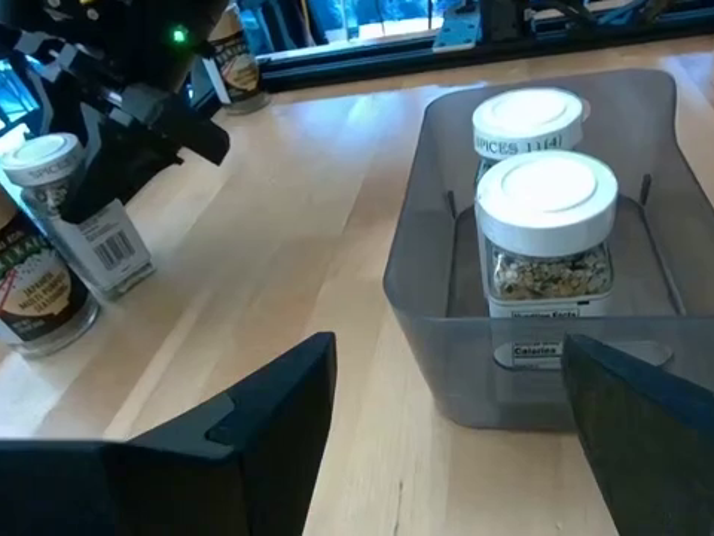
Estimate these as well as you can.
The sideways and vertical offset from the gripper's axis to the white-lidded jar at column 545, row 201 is 38 mm to the right and 25 mm up.
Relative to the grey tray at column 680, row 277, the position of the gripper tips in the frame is lower.
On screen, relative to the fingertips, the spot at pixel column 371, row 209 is higher.
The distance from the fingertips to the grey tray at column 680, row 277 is 203 mm.
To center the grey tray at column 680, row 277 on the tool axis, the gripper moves 142 mm to the right and 33 mm down.
